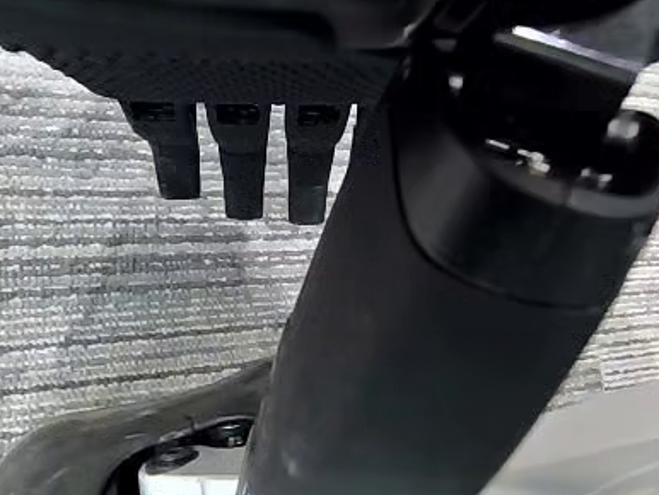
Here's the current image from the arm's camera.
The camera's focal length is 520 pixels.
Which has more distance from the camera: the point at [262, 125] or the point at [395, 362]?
the point at [262, 125]
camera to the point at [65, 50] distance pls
6.1 centimeters
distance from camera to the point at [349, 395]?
7.1 centimeters
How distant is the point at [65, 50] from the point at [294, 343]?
5.1 centimeters
